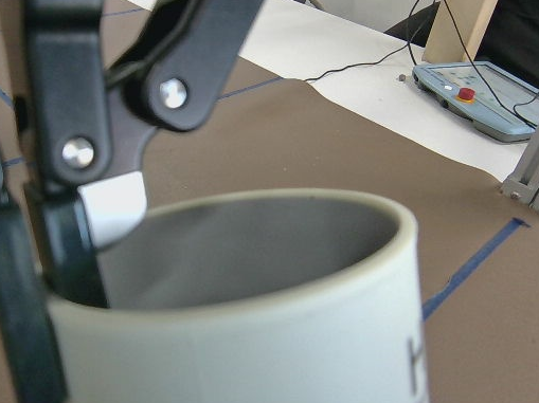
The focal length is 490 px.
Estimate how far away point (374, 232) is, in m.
0.122
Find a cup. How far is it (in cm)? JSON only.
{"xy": [265, 304], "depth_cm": 7.7}
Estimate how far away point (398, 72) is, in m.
1.142
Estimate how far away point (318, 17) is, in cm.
145.7
